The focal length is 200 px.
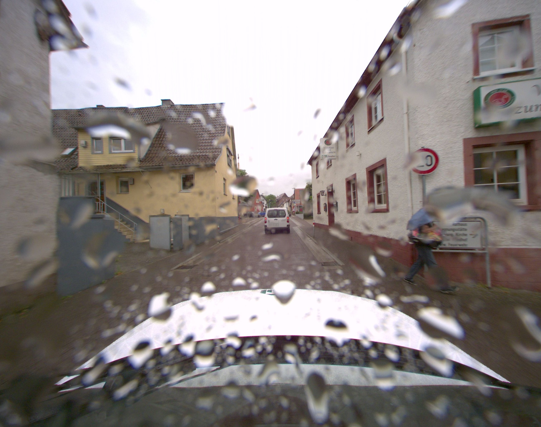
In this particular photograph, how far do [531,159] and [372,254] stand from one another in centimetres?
400

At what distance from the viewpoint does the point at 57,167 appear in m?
3.70

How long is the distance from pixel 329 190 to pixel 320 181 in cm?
298

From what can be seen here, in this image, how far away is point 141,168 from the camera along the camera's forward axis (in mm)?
12193

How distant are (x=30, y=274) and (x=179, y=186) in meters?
9.77

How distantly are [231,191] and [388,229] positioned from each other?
1363 cm

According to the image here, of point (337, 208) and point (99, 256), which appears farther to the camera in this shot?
point (337, 208)

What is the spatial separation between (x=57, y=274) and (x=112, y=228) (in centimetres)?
151

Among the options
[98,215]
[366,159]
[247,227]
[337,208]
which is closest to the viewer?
[98,215]

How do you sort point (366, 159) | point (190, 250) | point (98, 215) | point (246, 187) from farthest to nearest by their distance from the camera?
1. point (246, 187)
2. point (190, 250)
3. point (366, 159)
4. point (98, 215)

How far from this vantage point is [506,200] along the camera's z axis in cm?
443

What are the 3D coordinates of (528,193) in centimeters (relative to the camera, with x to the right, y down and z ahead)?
(537, -39, 427)

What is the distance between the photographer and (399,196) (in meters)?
5.13

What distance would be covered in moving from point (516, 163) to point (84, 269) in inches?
374

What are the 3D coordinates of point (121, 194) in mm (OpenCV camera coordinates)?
(-9517, -1110, 12619)

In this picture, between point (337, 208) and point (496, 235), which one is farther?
point (337, 208)

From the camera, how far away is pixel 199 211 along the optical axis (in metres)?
12.7

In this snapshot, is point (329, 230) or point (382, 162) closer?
point (382, 162)

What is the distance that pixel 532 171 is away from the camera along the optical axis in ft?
13.9

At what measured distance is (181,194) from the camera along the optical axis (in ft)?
41.4

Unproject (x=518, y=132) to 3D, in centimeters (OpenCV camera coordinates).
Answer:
(518, -167, 429)

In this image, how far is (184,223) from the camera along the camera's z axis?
9.66 m

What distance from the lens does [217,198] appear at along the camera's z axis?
13.0m
